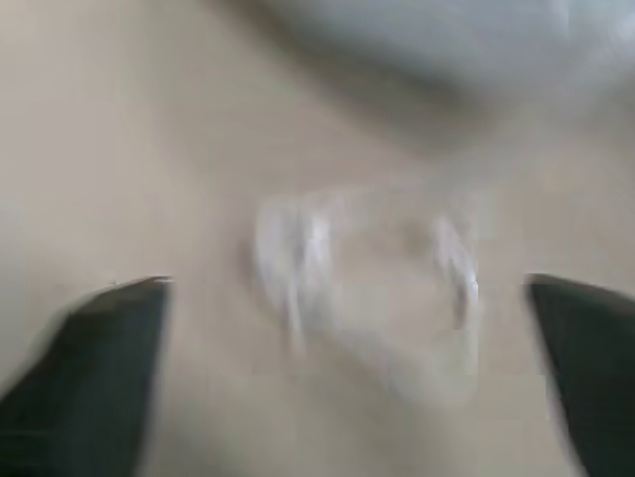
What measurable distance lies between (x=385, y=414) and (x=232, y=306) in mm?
47

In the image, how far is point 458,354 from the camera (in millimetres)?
147

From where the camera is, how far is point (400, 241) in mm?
173

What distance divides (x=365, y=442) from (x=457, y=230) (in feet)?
0.27

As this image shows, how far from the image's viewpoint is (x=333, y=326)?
0.483 feet

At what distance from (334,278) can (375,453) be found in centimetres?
5.3

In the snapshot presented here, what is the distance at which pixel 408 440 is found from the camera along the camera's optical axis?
12.4cm

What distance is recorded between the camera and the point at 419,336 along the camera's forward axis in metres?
0.15

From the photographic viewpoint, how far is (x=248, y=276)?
15.2cm

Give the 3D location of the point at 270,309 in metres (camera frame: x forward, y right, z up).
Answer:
(0.146, -0.012, -0.019)

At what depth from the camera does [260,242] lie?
0.529 ft

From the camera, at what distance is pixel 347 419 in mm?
127

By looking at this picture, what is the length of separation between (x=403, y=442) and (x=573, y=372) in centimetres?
5.0

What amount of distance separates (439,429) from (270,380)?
0.133ft

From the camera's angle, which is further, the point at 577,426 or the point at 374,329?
the point at 374,329

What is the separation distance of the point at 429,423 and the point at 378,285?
0.04 metres

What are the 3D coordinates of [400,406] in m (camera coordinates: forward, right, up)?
(0.132, 0.020, -0.040)

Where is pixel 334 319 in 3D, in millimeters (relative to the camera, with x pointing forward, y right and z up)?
(149, 4, -22)

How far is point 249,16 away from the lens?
0.814ft
